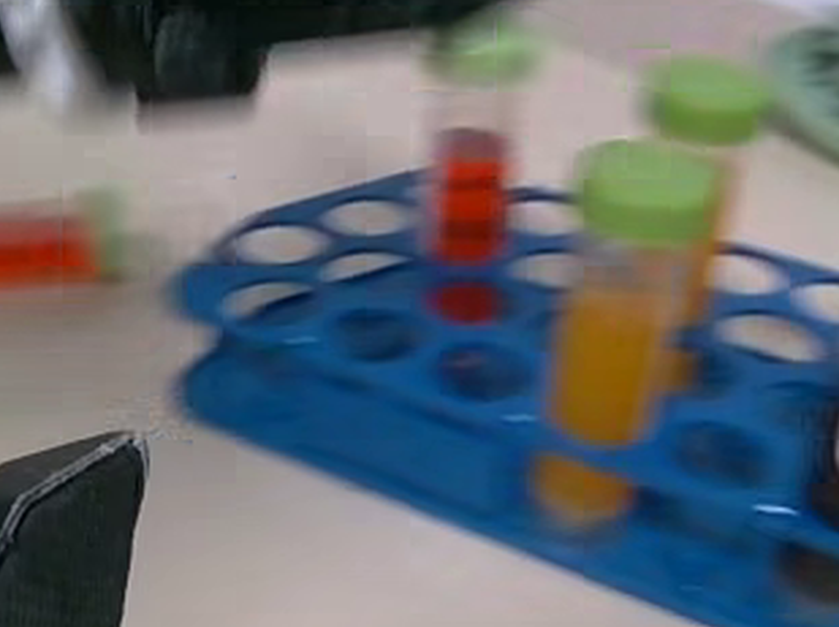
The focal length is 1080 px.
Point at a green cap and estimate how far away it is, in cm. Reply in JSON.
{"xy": [647, 194], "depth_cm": 23.7}
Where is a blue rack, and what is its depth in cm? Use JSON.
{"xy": [335, 367], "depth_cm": 30.1}
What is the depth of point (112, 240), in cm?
39.4
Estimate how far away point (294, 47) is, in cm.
23.1
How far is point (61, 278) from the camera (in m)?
0.387
